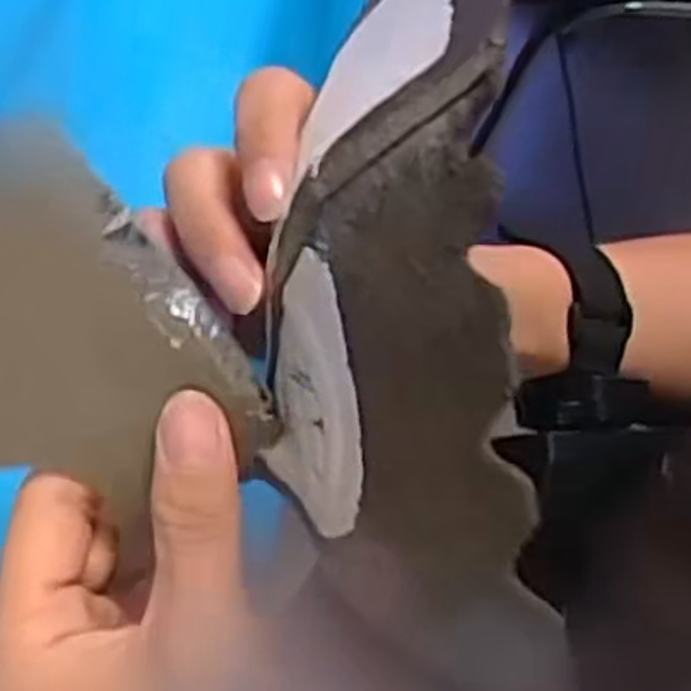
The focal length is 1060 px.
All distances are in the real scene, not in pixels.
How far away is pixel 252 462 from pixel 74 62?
0.957ft

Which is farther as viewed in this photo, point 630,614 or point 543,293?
point 543,293

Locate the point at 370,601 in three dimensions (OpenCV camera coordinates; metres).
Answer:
(0.005, 0.056, 0.229)

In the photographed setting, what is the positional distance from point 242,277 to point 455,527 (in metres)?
0.09

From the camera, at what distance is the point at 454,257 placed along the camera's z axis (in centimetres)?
20.9

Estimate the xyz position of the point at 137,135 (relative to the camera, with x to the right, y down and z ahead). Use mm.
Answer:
(-91, -91, 467)

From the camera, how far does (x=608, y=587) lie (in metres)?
0.32

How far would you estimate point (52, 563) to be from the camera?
242mm

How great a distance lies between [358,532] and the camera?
0.23 m

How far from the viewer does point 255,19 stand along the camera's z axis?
0.52 m

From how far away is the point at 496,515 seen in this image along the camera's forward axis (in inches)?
7.86

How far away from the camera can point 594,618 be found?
31.1 centimetres

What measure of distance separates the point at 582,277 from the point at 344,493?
0.17 metres

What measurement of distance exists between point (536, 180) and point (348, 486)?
1087 mm

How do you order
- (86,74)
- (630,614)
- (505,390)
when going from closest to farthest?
(505,390)
(630,614)
(86,74)

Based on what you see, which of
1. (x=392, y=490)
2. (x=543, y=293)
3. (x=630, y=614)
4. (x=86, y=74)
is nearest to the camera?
(x=392, y=490)

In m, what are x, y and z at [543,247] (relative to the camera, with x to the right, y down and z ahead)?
(0.068, -0.033, 0.380)

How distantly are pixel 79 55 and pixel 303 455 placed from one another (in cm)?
31.3

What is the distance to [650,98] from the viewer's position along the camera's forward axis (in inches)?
57.89

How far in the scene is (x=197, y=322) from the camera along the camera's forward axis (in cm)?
25.4

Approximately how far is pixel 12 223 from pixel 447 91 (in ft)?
0.35

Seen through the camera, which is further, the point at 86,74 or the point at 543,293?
the point at 86,74
